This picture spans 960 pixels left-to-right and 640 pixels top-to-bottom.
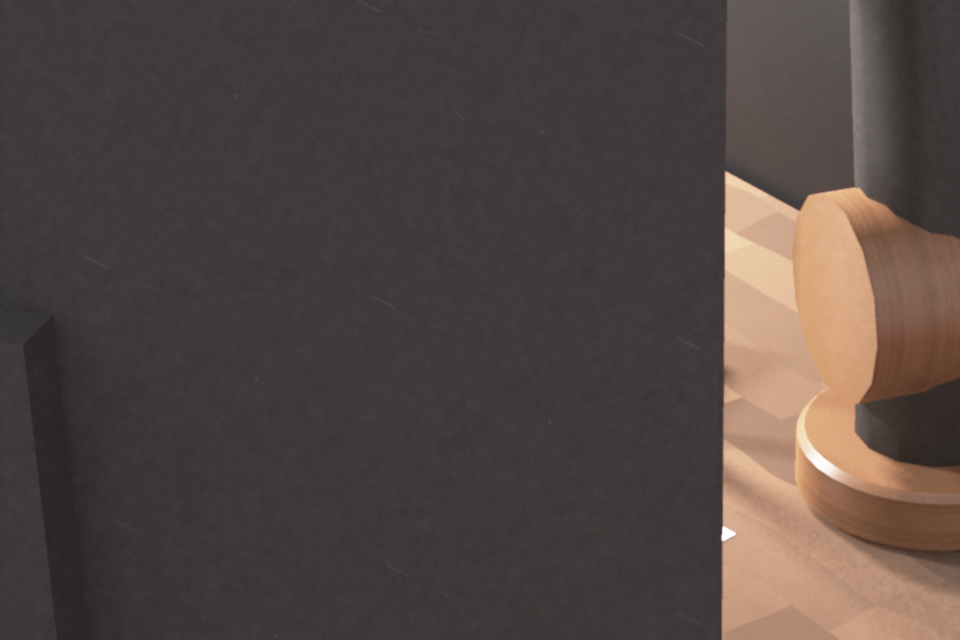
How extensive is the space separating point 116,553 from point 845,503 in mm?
451

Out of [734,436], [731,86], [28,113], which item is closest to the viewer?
[28,113]

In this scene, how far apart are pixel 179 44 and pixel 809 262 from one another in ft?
1.700

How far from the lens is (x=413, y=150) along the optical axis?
108.5 cm

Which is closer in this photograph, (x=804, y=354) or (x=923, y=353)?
(x=923, y=353)

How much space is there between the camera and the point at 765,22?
6.073ft

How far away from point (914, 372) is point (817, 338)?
7.2 cm

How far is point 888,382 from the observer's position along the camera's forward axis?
4.860ft

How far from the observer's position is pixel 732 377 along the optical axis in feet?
5.529

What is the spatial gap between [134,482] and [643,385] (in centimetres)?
22.4

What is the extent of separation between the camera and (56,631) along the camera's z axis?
3.981ft

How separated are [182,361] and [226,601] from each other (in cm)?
10.8

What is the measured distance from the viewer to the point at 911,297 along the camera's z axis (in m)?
1.461

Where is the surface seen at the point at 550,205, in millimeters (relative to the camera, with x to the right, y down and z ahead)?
(25, -41, 1077)

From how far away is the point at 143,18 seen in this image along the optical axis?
109.8 cm

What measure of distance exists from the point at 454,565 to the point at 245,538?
0.288 feet

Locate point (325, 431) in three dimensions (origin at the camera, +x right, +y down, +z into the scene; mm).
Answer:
(-59, 43, 1156)

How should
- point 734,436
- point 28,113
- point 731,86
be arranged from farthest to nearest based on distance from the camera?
1. point 731,86
2. point 734,436
3. point 28,113

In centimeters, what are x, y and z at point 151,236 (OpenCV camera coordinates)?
(-12.4, -3.1, 114.1)

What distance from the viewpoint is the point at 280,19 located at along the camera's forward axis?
107.9 centimetres

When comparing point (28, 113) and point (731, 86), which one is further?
point (731, 86)

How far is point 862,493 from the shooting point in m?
1.516
